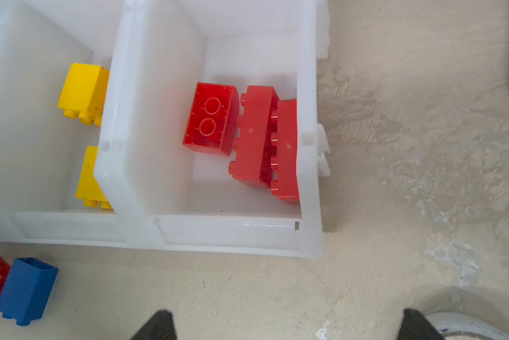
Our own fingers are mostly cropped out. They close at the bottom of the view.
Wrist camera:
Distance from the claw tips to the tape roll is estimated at 0.14 m.
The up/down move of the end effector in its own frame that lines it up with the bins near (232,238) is 0.05 m down.
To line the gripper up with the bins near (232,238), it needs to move 0.03 m left.
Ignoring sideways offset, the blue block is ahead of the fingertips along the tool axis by 0.12 m.
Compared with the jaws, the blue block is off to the left.
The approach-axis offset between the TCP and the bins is 0.10 m.
